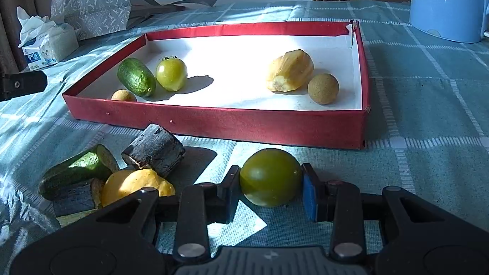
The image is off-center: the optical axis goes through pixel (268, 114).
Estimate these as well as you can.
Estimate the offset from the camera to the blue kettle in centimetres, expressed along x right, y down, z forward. 29.6, -17.0, 33.7
